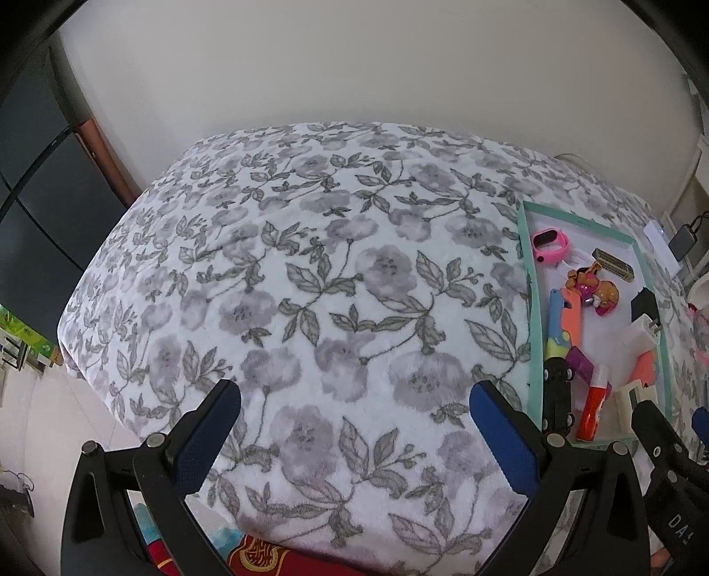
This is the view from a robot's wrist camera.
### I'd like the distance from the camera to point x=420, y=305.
10.7 in

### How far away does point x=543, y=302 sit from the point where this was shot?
9.8 in

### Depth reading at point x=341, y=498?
7.5 in

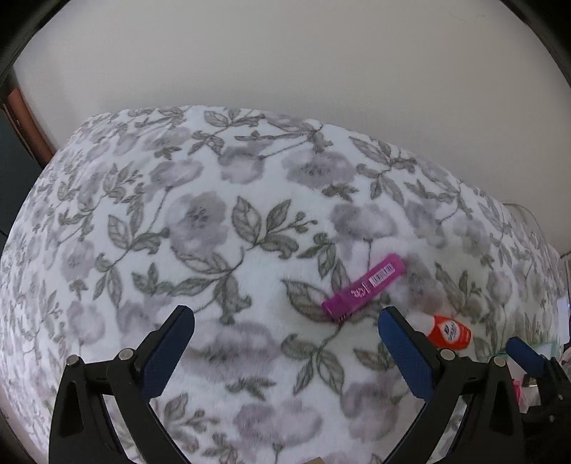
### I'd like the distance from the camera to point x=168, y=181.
8.4 in

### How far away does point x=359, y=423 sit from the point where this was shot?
4.9 in

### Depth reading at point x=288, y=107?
10.7 in

